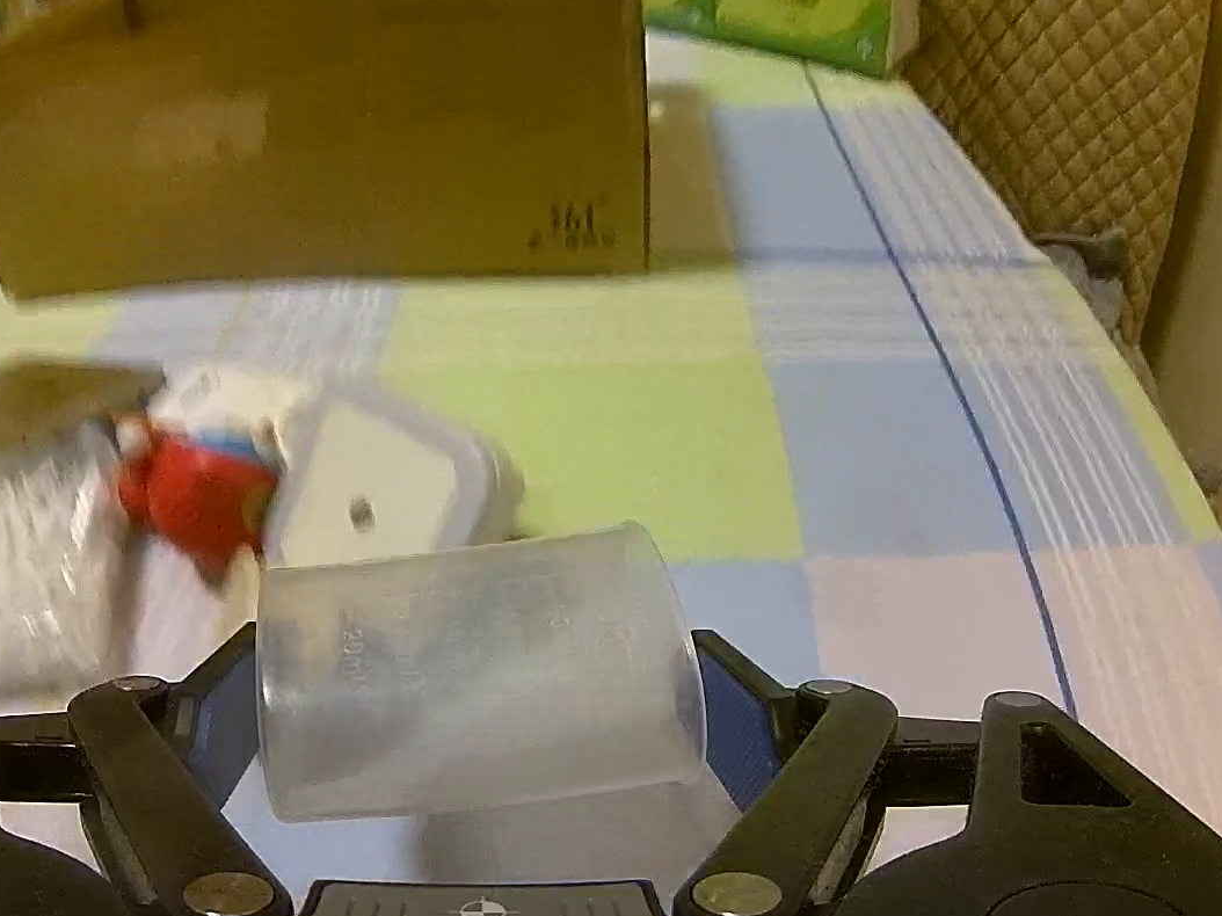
The real-world distance between the cardboard box near column 402, row 92 and the frosted plastic container near column 513, row 674 is approximately 25 centimetres.
Checking the frosted plastic container against the cardboard box near column 402, row 92, the one with less depth is the frosted plastic container.
The true length of the frosted plastic container, not its pixel size, is 6 centimetres.
